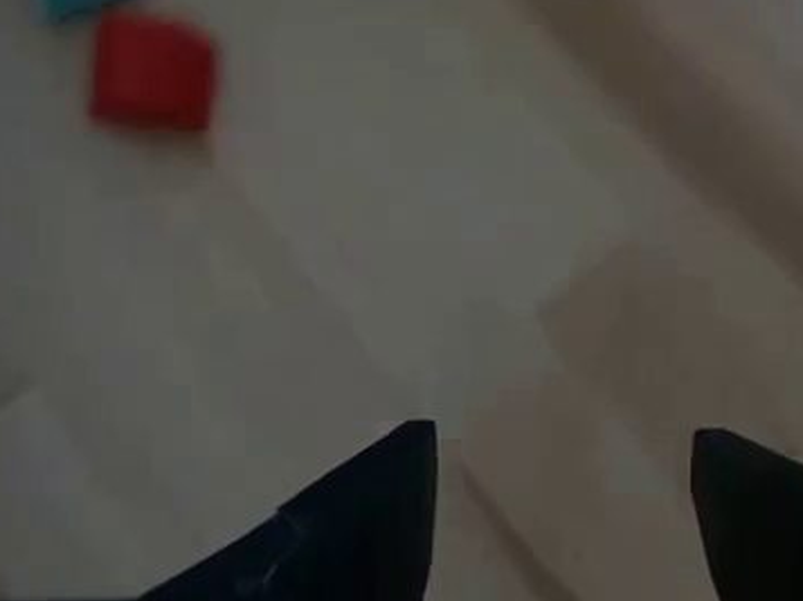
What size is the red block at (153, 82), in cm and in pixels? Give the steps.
Real span ≈ 3.4 cm
Endpoints: (149, 126), (159, 19)
Span in pixels = √((159 - 149)² + (126 - 19)²) = 107 px
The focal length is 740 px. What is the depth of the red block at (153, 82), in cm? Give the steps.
Depth = focal length × real span / span in pixels = 740 × 3.4 / 107 = 23.5 cm
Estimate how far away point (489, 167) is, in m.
0.241
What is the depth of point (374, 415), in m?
0.230
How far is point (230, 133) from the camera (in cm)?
24.5
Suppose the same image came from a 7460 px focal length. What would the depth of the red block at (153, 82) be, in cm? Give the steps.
Depth = focal length × real span / span in pixels = 7460 × 3.4 / 107 = 237.0 cm
